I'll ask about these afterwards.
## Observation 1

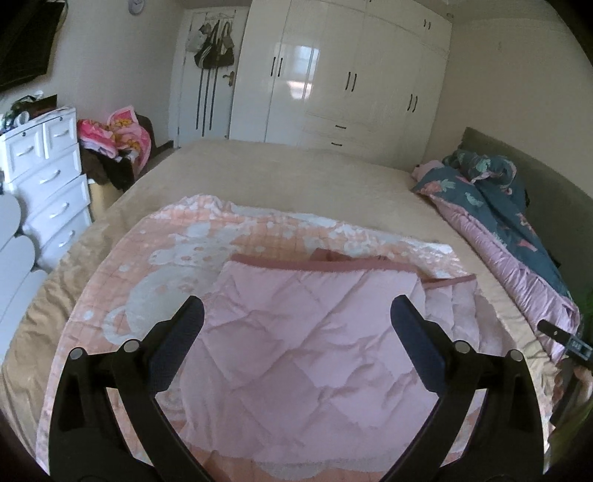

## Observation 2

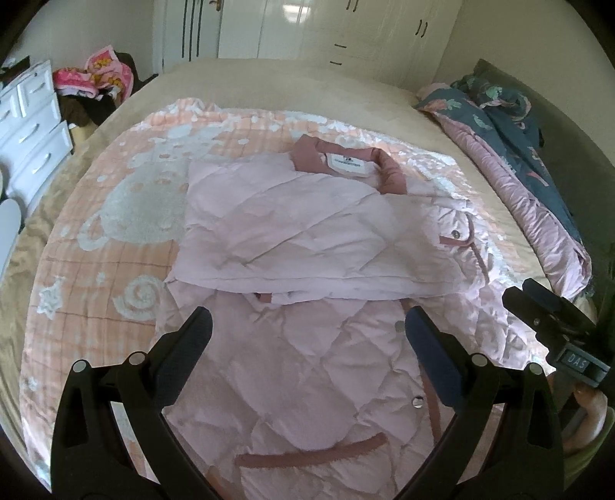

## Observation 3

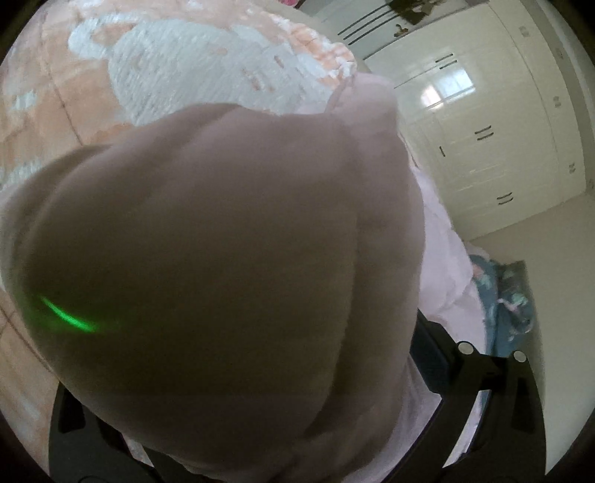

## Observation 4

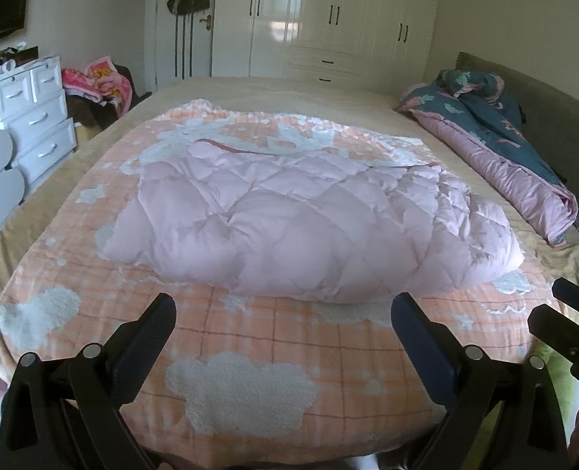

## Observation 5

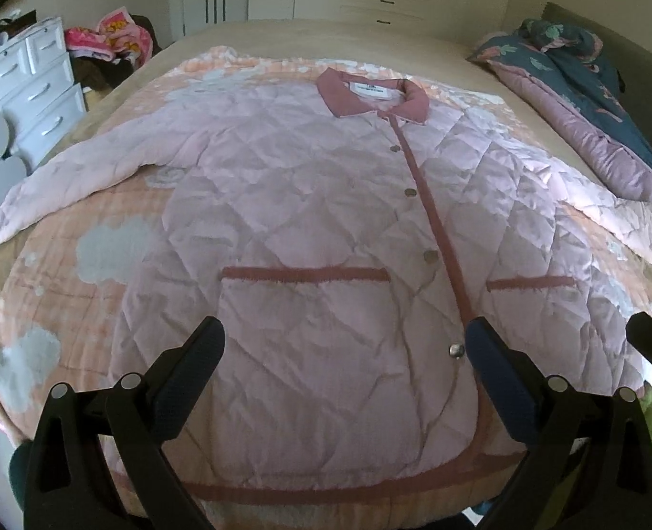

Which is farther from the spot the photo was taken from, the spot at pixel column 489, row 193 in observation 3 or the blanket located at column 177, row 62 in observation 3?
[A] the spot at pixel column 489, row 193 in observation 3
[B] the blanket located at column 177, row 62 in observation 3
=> A
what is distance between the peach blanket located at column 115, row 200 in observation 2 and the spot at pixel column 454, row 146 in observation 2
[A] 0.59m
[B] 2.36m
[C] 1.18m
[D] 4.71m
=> C
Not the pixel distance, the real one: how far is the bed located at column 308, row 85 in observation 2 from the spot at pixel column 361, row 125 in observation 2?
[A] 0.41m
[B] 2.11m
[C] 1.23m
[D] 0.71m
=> A
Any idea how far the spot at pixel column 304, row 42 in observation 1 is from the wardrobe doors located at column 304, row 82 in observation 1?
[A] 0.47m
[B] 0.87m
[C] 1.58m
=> A
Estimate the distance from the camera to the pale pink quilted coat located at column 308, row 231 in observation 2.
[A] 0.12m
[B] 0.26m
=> B
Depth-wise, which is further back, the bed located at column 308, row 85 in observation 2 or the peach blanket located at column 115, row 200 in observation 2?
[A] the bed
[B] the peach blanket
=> A
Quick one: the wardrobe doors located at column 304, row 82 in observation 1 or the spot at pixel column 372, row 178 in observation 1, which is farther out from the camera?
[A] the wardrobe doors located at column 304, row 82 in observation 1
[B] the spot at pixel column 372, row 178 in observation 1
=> A
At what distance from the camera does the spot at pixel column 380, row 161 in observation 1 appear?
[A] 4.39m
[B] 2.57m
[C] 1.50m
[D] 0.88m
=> B
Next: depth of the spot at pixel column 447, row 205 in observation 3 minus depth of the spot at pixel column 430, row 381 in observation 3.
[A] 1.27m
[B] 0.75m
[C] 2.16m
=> C
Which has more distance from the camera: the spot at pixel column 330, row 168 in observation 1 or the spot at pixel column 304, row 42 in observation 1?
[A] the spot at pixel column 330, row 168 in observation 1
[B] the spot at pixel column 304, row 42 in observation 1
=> B
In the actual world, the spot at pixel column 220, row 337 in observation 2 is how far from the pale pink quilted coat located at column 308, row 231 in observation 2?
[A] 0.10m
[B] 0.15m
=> B
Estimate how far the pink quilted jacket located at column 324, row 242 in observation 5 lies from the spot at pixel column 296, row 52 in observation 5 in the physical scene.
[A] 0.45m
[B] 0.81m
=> B
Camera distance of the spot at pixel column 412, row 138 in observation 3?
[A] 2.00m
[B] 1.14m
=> A
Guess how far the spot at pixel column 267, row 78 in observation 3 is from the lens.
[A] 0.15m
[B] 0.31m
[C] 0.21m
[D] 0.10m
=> C
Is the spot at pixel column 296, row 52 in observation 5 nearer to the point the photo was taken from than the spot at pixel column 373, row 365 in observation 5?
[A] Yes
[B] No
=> B
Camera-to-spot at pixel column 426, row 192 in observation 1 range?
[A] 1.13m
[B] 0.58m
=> A
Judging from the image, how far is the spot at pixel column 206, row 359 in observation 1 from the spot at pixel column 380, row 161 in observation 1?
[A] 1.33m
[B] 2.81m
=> B
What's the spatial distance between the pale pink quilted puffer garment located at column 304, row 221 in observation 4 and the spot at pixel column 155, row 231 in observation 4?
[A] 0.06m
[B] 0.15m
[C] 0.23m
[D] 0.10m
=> B
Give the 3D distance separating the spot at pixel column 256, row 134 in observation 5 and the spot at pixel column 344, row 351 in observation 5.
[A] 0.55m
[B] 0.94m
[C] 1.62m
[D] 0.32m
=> D
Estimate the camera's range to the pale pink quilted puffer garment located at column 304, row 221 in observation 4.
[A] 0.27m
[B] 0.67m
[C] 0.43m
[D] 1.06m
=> A
